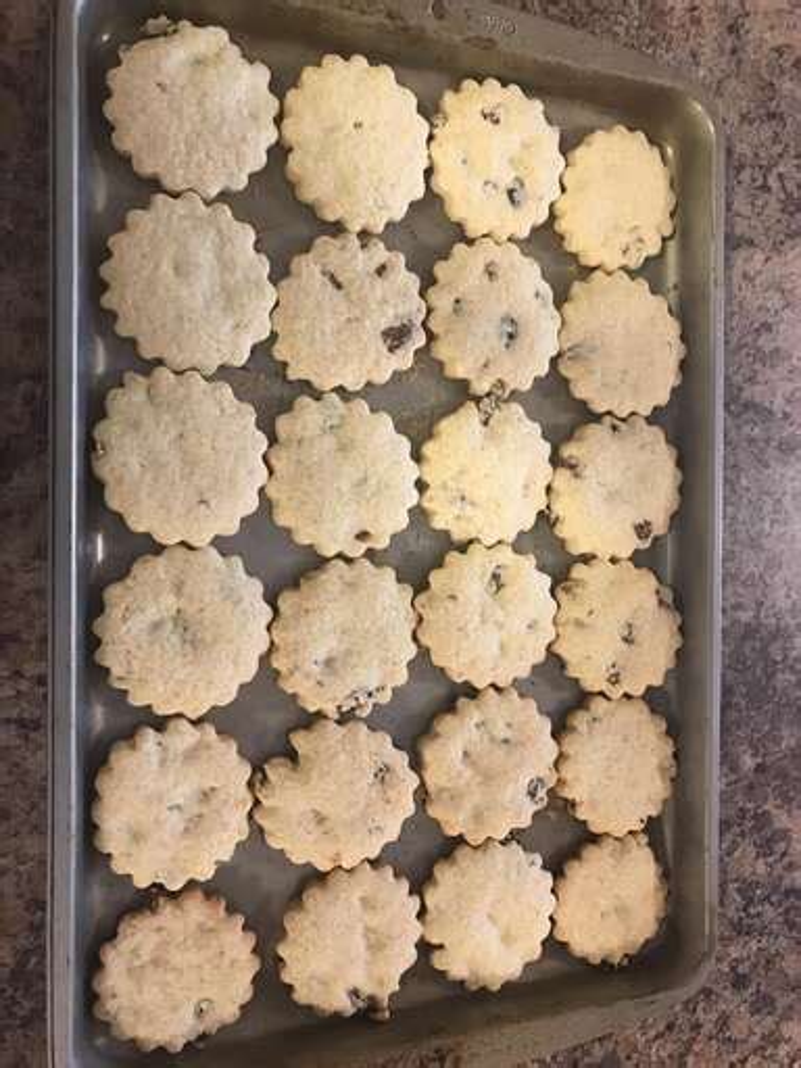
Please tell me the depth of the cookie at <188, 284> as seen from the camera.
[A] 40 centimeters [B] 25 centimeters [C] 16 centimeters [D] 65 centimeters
D
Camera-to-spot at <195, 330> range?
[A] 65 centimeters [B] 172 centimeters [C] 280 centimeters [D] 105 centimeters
A
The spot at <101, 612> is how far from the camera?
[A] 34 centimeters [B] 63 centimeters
B
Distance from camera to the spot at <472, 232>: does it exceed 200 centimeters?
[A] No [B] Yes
A
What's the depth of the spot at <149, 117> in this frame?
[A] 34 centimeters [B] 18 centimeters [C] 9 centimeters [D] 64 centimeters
D
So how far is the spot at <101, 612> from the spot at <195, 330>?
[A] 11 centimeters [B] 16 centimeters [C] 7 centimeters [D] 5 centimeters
A
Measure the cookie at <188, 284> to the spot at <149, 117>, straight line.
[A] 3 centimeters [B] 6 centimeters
B
